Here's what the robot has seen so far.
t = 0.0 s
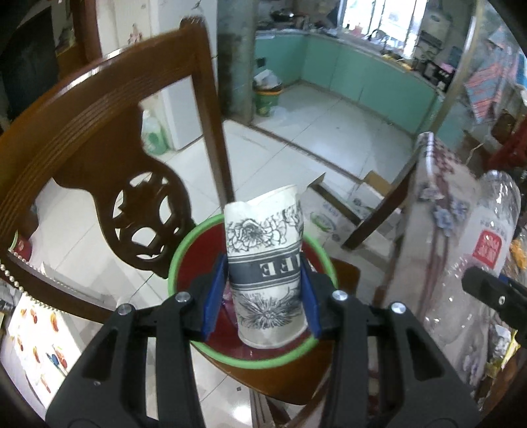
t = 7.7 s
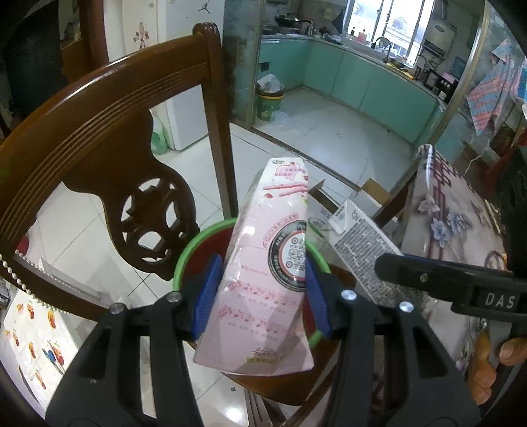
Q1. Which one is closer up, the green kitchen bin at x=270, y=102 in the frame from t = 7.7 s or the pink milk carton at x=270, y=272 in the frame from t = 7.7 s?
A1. The pink milk carton.

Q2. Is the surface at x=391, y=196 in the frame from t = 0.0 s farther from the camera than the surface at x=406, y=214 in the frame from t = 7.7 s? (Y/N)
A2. Y.

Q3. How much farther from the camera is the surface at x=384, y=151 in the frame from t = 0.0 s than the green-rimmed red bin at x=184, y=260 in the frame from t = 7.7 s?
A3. 132.1 centimetres.

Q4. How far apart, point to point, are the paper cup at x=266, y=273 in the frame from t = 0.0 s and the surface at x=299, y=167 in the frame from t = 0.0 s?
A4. 132.6 centimetres.

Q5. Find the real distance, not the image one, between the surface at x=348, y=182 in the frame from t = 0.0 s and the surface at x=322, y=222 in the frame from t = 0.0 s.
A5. 46.7 centimetres.

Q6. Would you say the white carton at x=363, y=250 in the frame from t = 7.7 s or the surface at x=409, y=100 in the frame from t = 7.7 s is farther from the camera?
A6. The surface at x=409, y=100 in the frame from t = 7.7 s.

